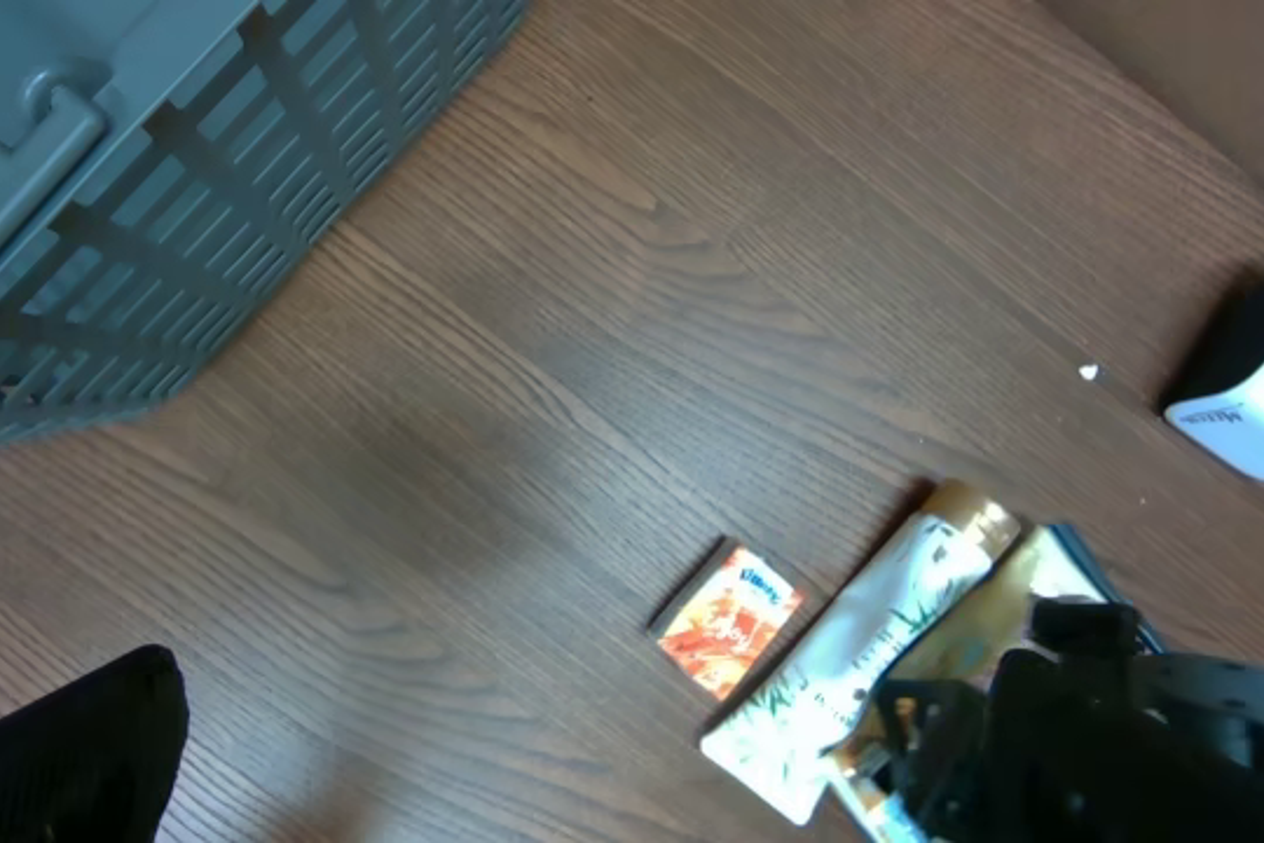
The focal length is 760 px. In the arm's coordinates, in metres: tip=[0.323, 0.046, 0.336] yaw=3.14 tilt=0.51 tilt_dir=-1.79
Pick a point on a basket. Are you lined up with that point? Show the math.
Basket: pixel (59, 254)
Going straight down, the gripper lands at: (502, 504)
Error right in the image ~ -0.132 m
Error up in the image ~ 0.085 m
Image right, in the arm's axes = (cos(yaw), sin(yaw)) = (cos(3.14), sin(3.14)) = (-1.000, 0.002)
Image up, in the arm's axes = (-sin(yaw), cos(yaw)) = (-0.002, -1.000)
Move = error right * image right + error up * image up = -0.132 * (-1.000, 0.002) + 0.085 * (-0.002, -1.000) = (0.132, -0.085) m
Goal = tip + move = (0.323, 0.046) + (0.132, -0.085) = (0.455, -0.039) m
Distance to move = sqrt(0.132**2 + (-0.085)**2) = 0.157 m
Lined up (within 0.02 m)? 0.157 >= 0.02, so no
